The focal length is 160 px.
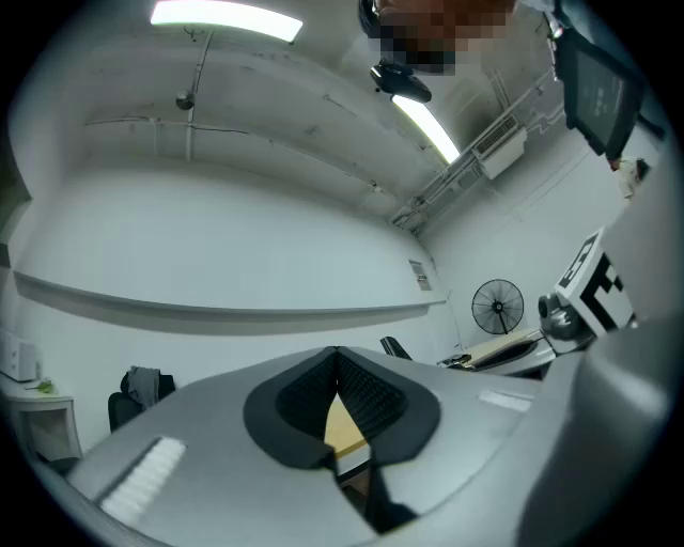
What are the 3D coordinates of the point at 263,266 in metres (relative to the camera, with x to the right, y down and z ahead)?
(-0.596, -0.048, 1.166)

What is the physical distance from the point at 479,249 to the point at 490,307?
1107mm

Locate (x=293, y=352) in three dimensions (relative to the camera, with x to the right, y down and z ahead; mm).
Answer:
(-367, 610, 1137)

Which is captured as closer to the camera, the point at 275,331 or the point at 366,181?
the point at 275,331

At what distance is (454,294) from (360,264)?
85.90 inches

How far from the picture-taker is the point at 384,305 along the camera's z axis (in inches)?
66.50

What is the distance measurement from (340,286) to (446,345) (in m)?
2.178

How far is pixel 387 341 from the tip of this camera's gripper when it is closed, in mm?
91

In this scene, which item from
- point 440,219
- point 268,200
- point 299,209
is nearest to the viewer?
point 268,200

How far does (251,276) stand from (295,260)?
1.306ft

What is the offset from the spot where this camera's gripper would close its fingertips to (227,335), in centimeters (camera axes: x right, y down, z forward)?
(-79.7, 38.5, 82.8)

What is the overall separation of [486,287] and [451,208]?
70.97 inches

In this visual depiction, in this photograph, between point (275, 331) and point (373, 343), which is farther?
point (373, 343)

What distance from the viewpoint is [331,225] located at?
188.2cm

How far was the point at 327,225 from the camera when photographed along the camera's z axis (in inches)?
72.19

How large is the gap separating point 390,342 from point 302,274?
3.993ft

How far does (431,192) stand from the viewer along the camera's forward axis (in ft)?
8.359

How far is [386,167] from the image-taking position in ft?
7.004

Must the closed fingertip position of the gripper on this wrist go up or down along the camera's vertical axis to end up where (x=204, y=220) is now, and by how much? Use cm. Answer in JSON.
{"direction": "up", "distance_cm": 48.0}

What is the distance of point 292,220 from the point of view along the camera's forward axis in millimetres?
1576

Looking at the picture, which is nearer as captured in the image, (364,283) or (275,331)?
(275,331)

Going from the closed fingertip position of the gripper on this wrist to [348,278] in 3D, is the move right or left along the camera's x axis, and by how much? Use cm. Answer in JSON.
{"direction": "right", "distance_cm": 6.9}

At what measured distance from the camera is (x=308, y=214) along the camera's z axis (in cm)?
175.4

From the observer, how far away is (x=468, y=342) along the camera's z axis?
7.530 feet

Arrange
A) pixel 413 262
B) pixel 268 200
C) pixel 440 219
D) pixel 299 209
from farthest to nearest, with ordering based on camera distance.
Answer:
pixel 440 219, pixel 413 262, pixel 299 209, pixel 268 200

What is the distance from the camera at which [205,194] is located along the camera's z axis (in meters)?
1.147

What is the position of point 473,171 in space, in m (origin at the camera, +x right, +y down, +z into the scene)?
(2.458, -1.882, 2.185)
